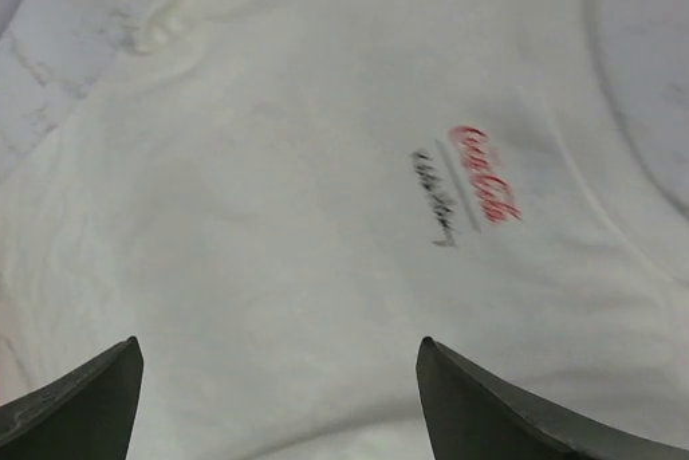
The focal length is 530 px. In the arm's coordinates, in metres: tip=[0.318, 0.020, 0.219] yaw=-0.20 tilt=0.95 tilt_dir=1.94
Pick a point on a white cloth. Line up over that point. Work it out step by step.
White cloth: at (228, 211)
Where the gripper would land: (486, 283)
Gap right in the picture ≈ -0.203 m
Gap up in the picture ≈ 0.046 m
Picture right, in the arm's axes = (cos(yaw), sin(yaw)) = (cos(-0.20), sin(-0.20)) = (0.980, -0.199)
Picture up, in the arm's axes = (-sin(yaw), cos(yaw)) = (0.199, 0.980)
Move = gap right × picture right + gap up × picture up = -0.203 × (0.980, -0.199) + 0.046 × (0.199, 0.980) = (-0.190, 0.085) m
Goal = tip + move = (0.318, 0.020) + (-0.190, 0.085) = (0.128, 0.105) m
Distance to move = √((-0.190)² + 0.085²) = 0.208 m
Lined up to begin with (within 0.02 m)? 0.208 ≥ 0.02, so no
